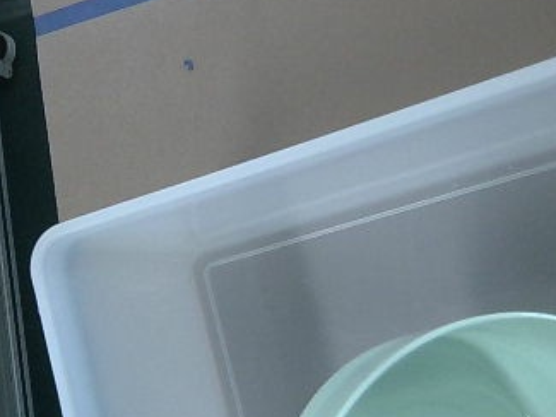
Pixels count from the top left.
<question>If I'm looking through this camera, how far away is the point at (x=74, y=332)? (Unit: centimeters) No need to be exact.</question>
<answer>26 cm</answer>
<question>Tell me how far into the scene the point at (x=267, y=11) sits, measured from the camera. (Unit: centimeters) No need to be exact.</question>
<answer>34 cm</answer>
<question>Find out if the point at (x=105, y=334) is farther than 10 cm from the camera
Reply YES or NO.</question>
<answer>YES</answer>
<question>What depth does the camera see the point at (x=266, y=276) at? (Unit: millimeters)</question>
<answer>333 mm</answer>
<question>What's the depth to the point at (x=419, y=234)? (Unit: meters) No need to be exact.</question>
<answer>0.32 m</answer>
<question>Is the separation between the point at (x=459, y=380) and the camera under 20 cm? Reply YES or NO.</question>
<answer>NO</answer>
